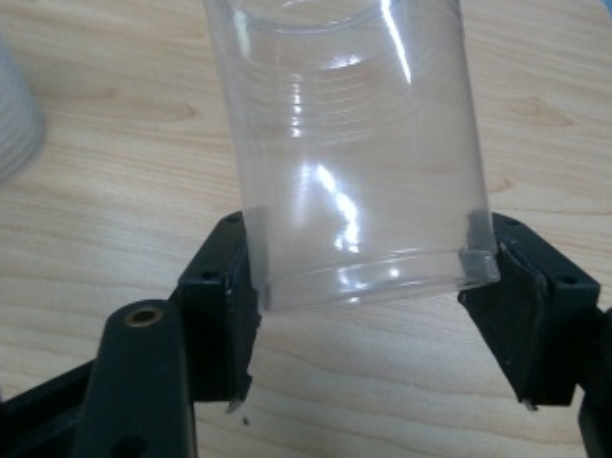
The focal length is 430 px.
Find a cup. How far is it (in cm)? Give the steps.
Pixel: (343, 71)
Edge pixels: (236, 153), (474, 117)
Span in pixels = sqrt((474 - 236)^2 + (153 - 117)^2) = 241 px
True span ≈ 4.6 cm
Depth = focal length * true span / span in pixels = 430 * 4.6 / 241 = 8.2 cm
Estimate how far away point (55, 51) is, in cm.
22.5
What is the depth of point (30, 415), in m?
0.061
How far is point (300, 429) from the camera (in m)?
0.142
